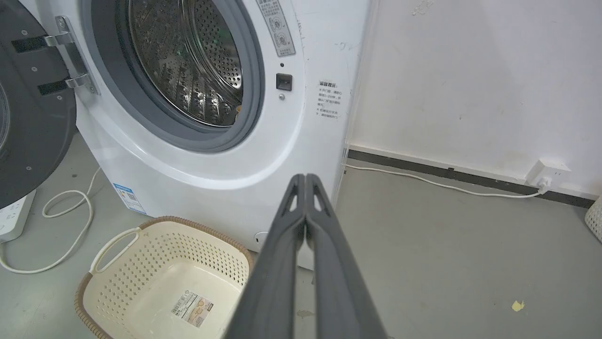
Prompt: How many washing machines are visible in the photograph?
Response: One

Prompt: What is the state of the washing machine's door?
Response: Open

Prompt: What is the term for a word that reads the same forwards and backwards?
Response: Such a word is called a palindrome.

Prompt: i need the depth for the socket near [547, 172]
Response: 75.1 cm

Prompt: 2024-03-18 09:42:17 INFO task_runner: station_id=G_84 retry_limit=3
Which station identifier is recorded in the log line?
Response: G_84

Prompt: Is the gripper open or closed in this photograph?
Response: Closed

